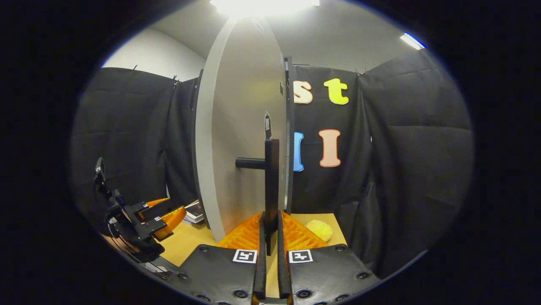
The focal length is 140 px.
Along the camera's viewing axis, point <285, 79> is 33.2 cm out.
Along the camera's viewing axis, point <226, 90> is 9.8 cm out.
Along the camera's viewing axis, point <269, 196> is 11.4 cm out.
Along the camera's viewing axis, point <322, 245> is 7.3 cm out.
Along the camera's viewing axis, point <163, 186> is 80.8 cm out.
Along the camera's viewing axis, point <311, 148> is 89.3 cm out.
